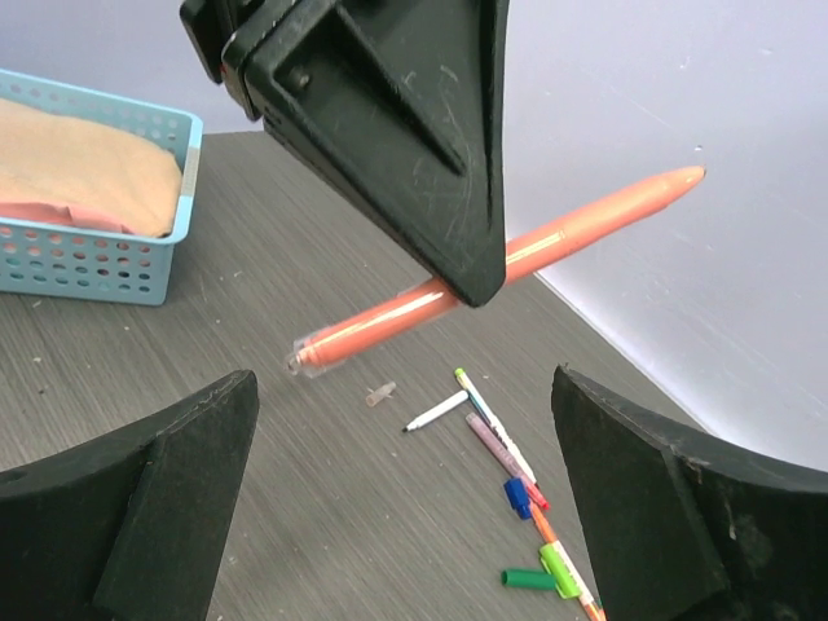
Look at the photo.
The tan cloth seen at (70, 171) is, relative to the gripper in this image, on the left.
Direction to move the gripper sideways, away from the light blue plastic basket seen at (47, 259): right.
